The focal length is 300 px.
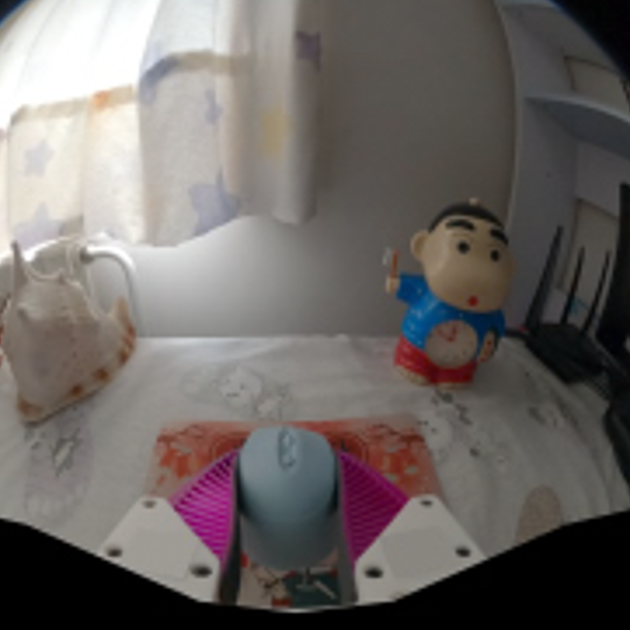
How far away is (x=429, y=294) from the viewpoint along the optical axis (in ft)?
1.081

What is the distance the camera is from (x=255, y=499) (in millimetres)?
106

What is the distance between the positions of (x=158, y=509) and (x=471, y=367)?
1.197ft

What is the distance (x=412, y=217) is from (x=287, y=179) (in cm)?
27.3

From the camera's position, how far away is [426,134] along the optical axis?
49.7cm

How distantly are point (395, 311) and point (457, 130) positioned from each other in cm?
43.8

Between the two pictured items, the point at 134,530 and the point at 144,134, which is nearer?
the point at 134,530

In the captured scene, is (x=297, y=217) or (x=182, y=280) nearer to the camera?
(x=297, y=217)

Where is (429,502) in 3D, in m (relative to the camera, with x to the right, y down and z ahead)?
(0.044, 0.068, 0.090)

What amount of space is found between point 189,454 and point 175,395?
84mm

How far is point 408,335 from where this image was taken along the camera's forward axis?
35.2cm

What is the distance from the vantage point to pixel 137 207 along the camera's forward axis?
1.390 feet

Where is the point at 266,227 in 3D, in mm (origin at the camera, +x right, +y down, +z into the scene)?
(-92, -170, 570)

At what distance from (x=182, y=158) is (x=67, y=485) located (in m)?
0.433

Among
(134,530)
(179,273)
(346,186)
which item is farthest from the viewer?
(179,273)

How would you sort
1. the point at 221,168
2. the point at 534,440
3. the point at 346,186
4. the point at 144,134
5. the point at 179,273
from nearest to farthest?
the point at 534,440
the point at 144,134
the point at 221,168
the point at 346,186
the point at 179,273

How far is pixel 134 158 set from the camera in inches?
15.10

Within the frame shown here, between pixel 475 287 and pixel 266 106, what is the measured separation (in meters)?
0.429

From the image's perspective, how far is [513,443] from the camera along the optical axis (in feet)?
0.883

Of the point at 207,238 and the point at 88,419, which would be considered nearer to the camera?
the point at 88,419

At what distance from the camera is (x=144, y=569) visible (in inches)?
1.89

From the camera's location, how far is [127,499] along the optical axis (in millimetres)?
182

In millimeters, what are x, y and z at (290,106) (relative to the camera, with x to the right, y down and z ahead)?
(-31, -322, 385)
